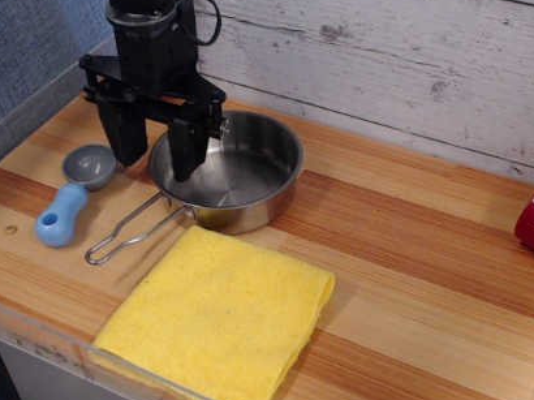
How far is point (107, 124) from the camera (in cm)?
50.6
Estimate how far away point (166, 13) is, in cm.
44.6
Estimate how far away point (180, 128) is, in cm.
47.9
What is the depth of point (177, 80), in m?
0.48
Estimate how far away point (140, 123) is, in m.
0.53
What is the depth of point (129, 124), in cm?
51.8
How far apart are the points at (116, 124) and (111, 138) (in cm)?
1.4
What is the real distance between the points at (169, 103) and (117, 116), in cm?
3.6
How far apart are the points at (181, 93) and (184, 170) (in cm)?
5.3
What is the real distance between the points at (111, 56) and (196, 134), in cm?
7.6
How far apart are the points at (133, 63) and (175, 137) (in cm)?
5.0
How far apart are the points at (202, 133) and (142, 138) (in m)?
0.07
